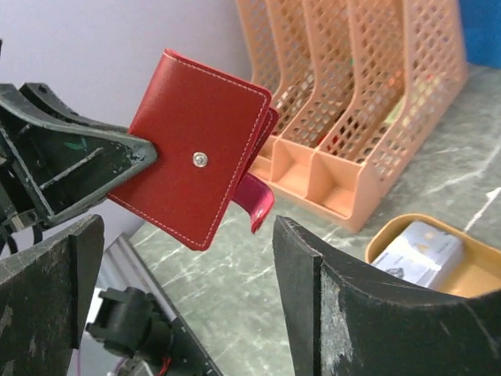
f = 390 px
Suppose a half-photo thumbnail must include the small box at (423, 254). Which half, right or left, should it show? Right
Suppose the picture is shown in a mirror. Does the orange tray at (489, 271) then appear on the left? Yes
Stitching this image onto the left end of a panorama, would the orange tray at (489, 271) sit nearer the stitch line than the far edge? Yes
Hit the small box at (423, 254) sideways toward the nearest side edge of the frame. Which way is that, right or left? Right
